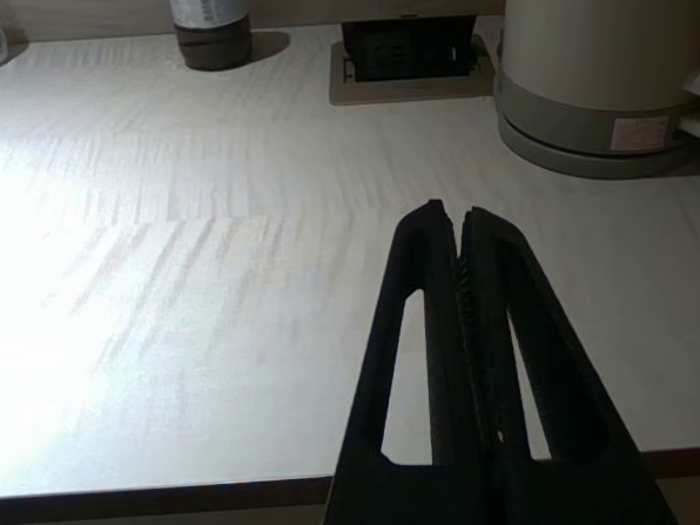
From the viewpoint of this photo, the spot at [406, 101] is 598 millimetres away.
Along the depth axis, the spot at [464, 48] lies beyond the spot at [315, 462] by 308 millimetres.
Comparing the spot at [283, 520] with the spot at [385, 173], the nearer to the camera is the spot at [283, 520].
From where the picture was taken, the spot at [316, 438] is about 342 millimetres away.
